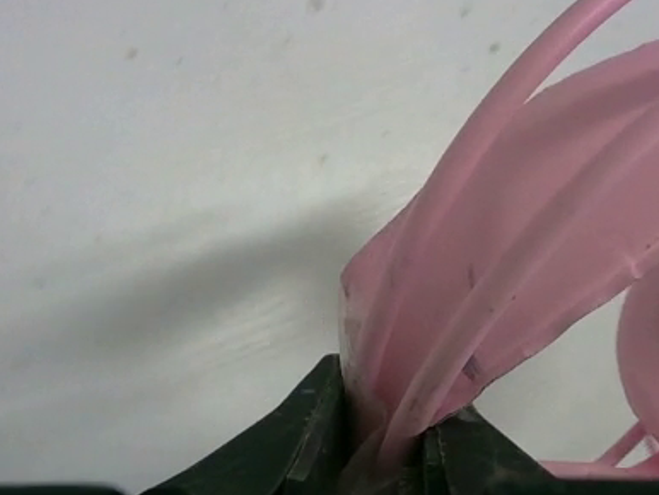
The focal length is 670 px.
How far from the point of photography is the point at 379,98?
35.5cm

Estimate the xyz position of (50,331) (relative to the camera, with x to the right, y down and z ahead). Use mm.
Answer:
(-119, 37, 296)

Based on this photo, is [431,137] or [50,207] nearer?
[50,207]

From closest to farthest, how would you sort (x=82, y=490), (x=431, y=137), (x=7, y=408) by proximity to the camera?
1. (x=82, y=490)
2. (x=7, y=408)
3. (x=431, y=137)

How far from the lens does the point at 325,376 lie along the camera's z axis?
0.129m

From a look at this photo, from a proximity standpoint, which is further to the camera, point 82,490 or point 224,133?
point 224,133

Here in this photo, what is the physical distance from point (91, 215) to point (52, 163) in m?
0.027

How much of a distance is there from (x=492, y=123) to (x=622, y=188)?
29mm

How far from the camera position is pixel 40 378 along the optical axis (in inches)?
11.53

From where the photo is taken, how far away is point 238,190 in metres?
0.327

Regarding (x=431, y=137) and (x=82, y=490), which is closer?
(x=82, y=490)

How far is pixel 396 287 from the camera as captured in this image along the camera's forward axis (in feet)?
0.390

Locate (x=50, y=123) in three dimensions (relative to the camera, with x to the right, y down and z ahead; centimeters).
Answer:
(-12.1, -5.3, 30.6)

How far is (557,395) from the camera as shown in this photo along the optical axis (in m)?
0.367

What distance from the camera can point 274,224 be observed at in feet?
1.084

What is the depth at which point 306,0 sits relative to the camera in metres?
0.348

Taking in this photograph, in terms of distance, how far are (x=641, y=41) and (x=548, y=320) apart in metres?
0.375

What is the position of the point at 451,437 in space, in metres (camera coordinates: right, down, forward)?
(0.017, 0.027, 0.093)

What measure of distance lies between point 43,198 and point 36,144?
24mm

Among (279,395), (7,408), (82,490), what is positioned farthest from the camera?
(279,395)

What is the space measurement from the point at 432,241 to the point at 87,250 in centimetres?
22.2

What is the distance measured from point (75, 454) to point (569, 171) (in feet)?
0.842

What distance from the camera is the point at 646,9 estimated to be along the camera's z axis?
0.416m
